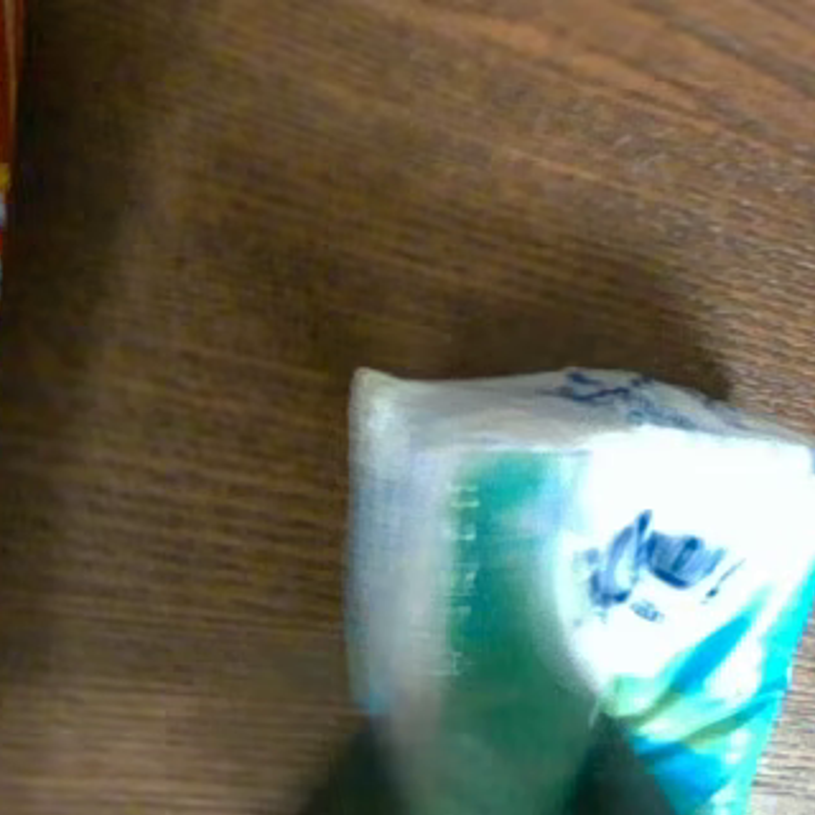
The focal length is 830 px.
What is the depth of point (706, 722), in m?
0.086
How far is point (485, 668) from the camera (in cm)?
7.9
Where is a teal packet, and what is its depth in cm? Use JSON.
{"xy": [597, 520], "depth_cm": 7.9}
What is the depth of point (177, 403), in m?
0.093
